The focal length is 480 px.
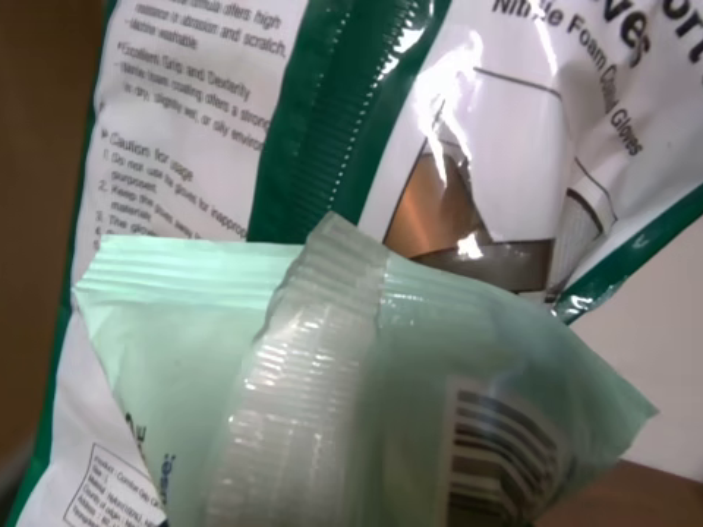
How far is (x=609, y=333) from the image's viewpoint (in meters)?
0.57

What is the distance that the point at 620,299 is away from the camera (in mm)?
548

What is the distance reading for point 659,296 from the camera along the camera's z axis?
529 mm

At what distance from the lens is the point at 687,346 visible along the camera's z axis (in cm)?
54.2

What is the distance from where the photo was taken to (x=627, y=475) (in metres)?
0.63

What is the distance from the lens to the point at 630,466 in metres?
0.64

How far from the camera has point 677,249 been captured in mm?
503

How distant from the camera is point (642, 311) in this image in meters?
0.54

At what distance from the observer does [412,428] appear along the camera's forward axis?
7.2 centimetres

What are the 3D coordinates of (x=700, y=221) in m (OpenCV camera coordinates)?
(0.352, -0.042, 0.485)
